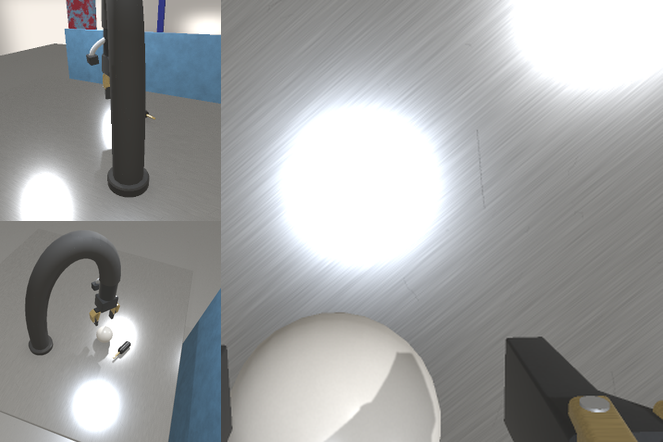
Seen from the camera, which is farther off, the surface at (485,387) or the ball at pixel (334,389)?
The surface at (485,387)

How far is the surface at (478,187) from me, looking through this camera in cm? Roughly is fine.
Roughly 21 cm

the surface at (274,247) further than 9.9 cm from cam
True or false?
True

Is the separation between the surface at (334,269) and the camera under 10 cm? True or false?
False

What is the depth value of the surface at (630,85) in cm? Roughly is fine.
Roughly 21 cm

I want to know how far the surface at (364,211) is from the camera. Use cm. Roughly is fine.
Roughly 20 cm

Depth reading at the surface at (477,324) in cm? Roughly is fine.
Roughly 21 cm

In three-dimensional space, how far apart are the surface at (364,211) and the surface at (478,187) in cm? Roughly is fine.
Roughly 4 cm

